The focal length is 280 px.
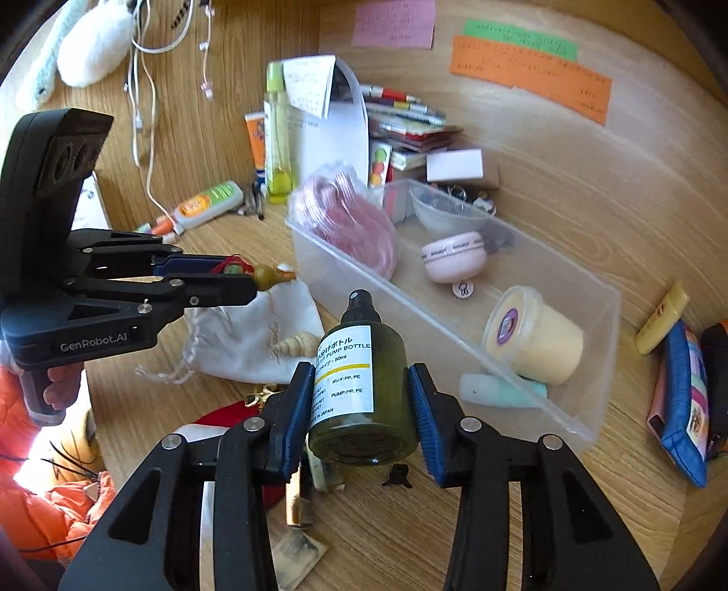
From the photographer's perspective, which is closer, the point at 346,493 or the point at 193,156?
the point at 346,493

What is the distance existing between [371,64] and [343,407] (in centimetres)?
47.3

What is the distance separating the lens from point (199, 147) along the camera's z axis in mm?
330

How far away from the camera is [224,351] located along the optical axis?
16.7 cm

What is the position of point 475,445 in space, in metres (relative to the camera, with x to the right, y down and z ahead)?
(0.032, 0.040, 0.066)

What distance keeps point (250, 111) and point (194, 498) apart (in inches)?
19.26

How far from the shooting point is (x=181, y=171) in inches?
13.06

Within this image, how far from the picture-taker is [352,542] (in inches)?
4.64

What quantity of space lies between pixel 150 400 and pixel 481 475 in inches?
8.95

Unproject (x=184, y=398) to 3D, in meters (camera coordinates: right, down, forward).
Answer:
(-0.132, 0.073, 0.174)

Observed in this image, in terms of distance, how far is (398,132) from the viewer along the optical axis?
10.30 inches

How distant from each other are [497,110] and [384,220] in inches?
8.66

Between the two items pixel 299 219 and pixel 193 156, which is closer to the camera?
pixel 299 219

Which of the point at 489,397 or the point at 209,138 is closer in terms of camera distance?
the point at 489,397

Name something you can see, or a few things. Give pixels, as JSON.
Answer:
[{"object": "clear bin", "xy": [537, 377]}, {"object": "tabletop", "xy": [516, 539]}]

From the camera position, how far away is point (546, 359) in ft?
0.513

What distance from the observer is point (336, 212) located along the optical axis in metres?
0.207

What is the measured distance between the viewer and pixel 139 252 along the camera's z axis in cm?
13.1
